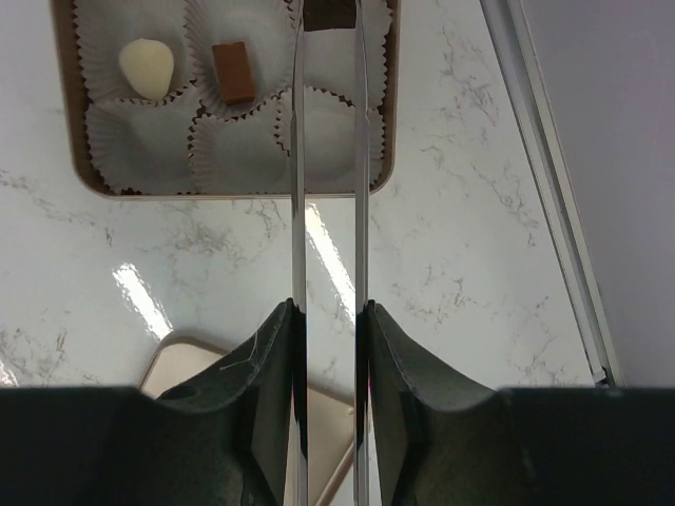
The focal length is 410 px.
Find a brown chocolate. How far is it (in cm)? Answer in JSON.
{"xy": [230, 57], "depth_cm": 25.5}
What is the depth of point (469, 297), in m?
0.35
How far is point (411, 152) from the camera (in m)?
0.31
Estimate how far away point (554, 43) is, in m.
0.31
